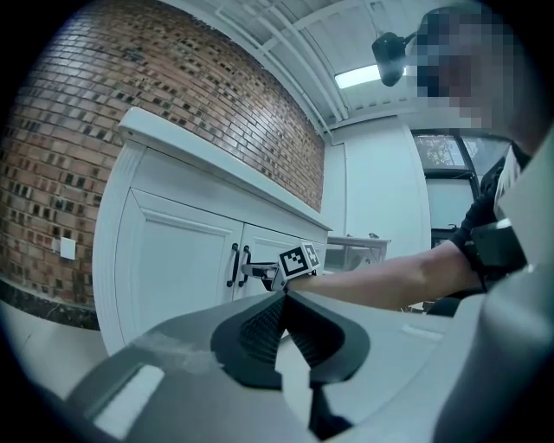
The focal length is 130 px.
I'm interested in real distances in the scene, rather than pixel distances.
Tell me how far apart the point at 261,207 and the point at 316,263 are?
9.93 inches

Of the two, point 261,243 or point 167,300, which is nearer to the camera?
point 167,300

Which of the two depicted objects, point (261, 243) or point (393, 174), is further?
point (393, 174)

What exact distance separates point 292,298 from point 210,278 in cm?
30.6

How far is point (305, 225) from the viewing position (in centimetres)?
62.9

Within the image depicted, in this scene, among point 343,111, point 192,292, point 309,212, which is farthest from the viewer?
point 343,111

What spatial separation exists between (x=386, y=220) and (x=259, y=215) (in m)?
1.50

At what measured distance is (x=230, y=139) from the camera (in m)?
0.79

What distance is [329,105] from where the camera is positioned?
1527 mm

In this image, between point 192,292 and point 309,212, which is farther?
point 309,212

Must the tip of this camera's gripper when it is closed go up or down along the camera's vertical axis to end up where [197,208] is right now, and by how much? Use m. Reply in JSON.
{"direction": "up", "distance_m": 0.087}

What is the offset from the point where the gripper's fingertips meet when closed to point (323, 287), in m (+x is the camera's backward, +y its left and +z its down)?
(-0.143, -0.086, 0.085)

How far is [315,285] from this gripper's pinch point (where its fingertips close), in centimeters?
18.6

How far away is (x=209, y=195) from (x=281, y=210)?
0.887 ft

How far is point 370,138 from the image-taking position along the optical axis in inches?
59.08

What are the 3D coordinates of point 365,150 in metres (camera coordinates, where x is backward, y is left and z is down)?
(-1.520, -1.231, -1.035)

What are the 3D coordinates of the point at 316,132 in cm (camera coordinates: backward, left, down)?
(-174.1, -57.2, -138.7)

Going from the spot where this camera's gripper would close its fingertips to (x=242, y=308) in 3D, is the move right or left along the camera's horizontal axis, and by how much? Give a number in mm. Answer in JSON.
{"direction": "left", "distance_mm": 32}

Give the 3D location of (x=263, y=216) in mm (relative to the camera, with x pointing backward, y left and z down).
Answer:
(-442, 53, -20)

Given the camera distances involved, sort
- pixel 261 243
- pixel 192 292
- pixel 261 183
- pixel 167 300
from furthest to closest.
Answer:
pixel 261 243, pixel 261 183, pixel 192 292, pixel 167 300

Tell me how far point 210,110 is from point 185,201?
85.0cm

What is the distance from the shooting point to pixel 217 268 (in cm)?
32.7

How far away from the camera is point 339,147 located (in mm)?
1781

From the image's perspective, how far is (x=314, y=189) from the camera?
5.332ft

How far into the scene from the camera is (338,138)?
6.005ft

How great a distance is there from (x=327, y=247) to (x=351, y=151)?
1476mm

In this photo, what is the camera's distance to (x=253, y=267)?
12.85 inches
